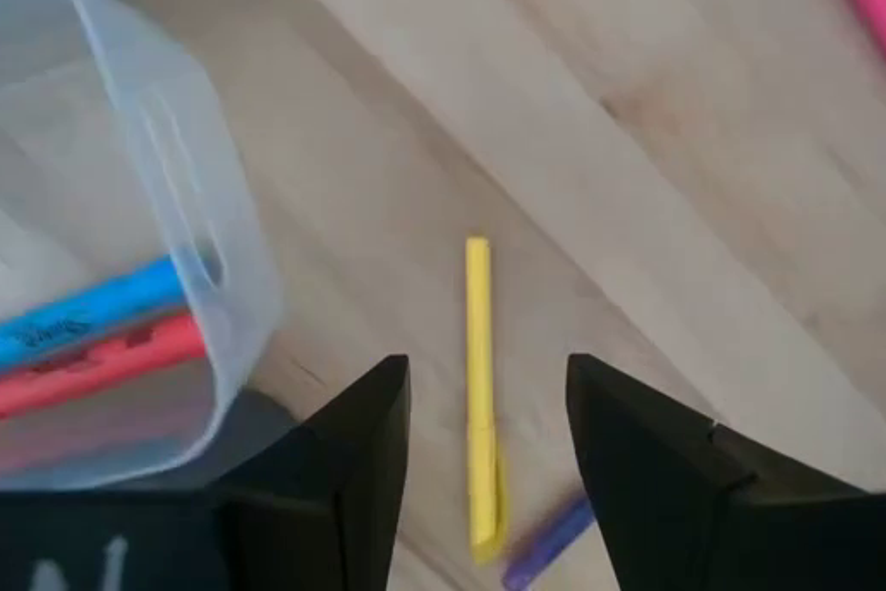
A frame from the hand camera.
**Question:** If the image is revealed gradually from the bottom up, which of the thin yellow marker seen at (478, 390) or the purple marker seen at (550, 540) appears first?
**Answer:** The purple marker.

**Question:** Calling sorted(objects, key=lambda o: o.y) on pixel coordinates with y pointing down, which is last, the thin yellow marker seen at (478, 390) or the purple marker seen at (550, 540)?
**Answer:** The purple marker.

